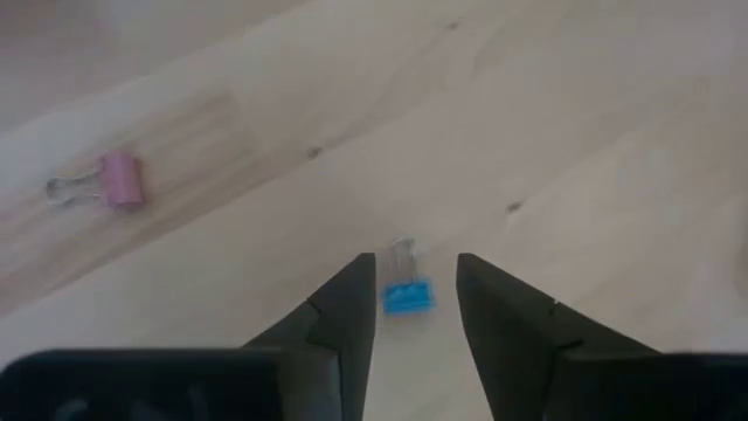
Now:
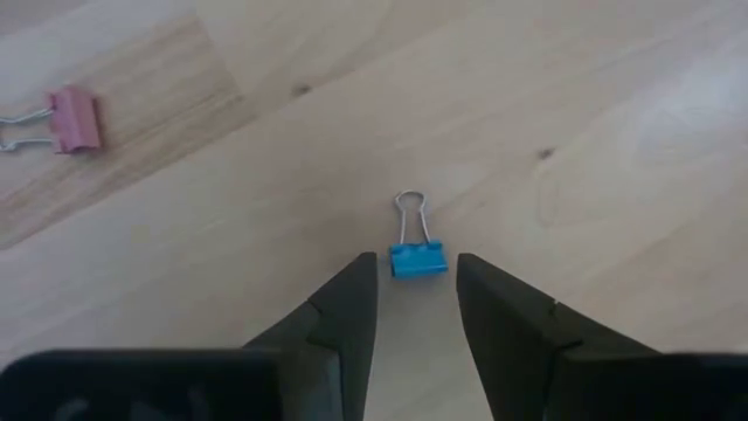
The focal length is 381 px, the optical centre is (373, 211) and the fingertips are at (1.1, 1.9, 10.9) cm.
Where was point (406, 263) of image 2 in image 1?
[399, 300]
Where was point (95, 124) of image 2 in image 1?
[137, 182]
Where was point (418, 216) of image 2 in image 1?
[410, 260]
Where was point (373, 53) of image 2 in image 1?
[376, 121]
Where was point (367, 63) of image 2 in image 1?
[370, 129]
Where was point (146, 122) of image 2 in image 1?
[180, 179]
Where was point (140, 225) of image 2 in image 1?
[173, 267]
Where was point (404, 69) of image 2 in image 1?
[402, 134]
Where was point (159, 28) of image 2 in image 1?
[194, 100]
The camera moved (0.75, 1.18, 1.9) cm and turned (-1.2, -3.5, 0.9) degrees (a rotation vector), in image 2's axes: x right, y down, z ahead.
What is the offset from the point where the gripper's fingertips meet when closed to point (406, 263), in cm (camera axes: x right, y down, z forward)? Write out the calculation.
In image 1: (399, 300)
Lens distortion: small
Corrected for the turn = (399, 300) rotated by (1.2, 3.5, -0.9) degrees = (424, 292)
Parallax in y = 292 - 263 = 29 px
Pixels from centre = 292 - 211 = 81 px
Depth = (focal length · move down - pixels from centre · move ahead) / parallax = (381 · 1.18 - 81 · 1.9) / 29 = (449.58 - 153.9) / 29 = 295.68 / 29 = 10.2 cm
Right of the camera = (x - centre x) · depth / focal length = (406 - 373) · 10.2 / 381 = 0.9 cm
Down from the camera = (y - centre y) · depth / focal length = (263 - 211) · 10.2 / 381 = 1.4 cm
From the fingertips = (right, down, depth) - fingertips = (0.9, 1.4, 10.2) - (1.1, 1.9, 10.9) = (-0.2, -0.5, -0.7) cm
Between the fingers? yes
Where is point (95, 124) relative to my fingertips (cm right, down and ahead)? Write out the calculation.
In image 1: (137, 182)
Lens distortion: small
Corrected for the turn = (137, 182) rotated by (1.2, 3.5, -0.9) degrees = (167, 179)
Parallax in x = 167 - 95 = 72 px
Pixels from centre = 167 - 373 = -206 px
Depth = (focal length · move right - pixels from centre · move ahead) / parallax = (381 · 0.75 - (-206) · 1.9) / 72 = (285.75 - (-391.4)) / 72 = 677.15 / 72 = 9.4 cm
Right of the camera ≈ -7.0 cm
Down from the camera ≈ -2.2 cm
From the fingertips = (right, down, depth) - fingertips = (-7.0, -2.2, 9.4) - (1.1, 1.9, 10.9) = (-8.1, -4.1, -1.5) cm
Between the fingers? no
